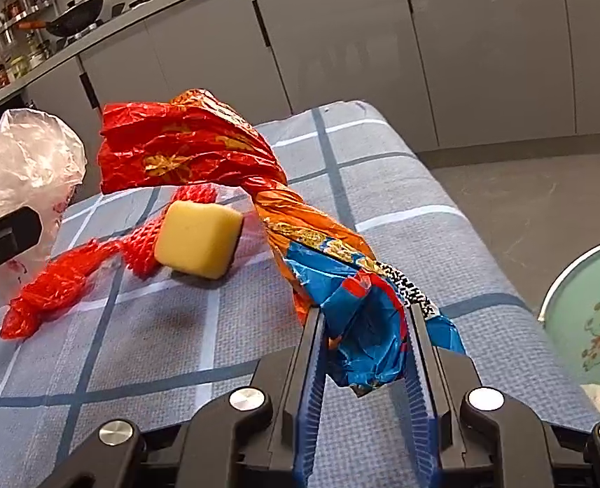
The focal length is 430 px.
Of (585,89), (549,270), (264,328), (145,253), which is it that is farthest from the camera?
(585,89)

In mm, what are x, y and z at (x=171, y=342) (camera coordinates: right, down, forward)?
(-88, 66, 279)

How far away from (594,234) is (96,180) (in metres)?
1.903

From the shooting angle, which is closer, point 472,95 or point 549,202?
point 549,202

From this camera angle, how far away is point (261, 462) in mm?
69

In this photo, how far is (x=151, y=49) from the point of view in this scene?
131.7 centimetres

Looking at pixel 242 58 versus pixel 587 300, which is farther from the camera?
pixel 242 58

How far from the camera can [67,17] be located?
153.0 centimetres

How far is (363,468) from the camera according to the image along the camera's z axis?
0.164 metres

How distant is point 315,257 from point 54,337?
30.5cm

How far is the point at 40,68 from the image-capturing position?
152.3 centimetres

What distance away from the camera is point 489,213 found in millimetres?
1050

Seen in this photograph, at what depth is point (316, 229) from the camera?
14.0 centimetres

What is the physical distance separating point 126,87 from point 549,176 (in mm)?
1468

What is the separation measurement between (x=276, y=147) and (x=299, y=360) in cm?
42.1

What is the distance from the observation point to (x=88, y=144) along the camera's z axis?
66.23 inches

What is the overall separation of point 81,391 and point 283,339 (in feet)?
0.503

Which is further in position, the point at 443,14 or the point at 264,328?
the point at 443,14

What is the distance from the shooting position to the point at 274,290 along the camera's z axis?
0.288 metres

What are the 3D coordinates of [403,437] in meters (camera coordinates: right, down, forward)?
(0.042, 0.084, 0.170)

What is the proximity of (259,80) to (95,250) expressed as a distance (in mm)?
1042

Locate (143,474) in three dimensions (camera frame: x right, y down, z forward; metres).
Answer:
(-0.030, 0.042, 0.068)

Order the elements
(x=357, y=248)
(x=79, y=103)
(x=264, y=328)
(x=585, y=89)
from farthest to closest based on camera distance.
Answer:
(x=79, y=103) → (x=585, y=89) → (x=264, y=328) → (x=357, y=248)
